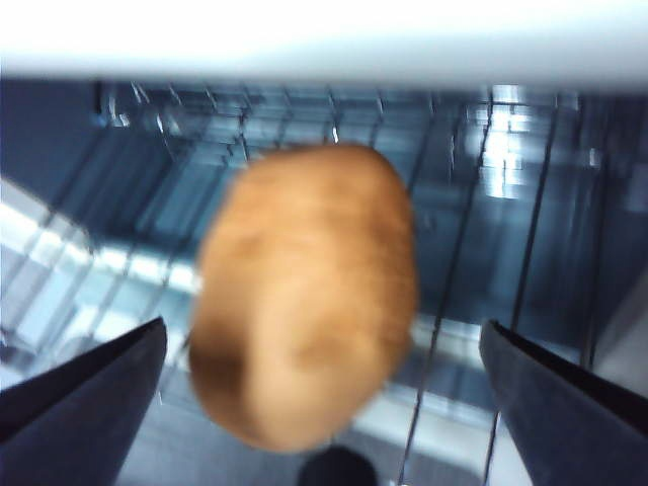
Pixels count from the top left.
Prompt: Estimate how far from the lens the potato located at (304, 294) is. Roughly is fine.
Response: 10 cm

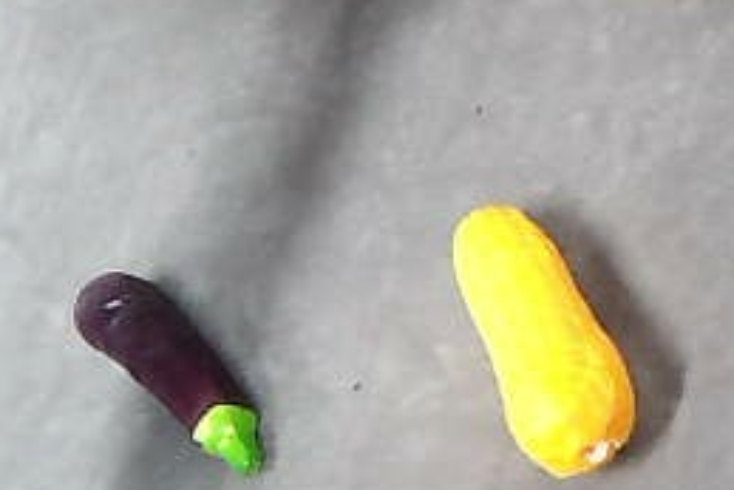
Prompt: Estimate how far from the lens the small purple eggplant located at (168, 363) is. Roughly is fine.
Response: 61 cm

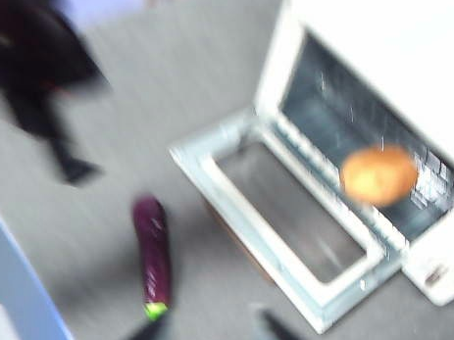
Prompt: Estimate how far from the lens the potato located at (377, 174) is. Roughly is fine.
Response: 49 cm

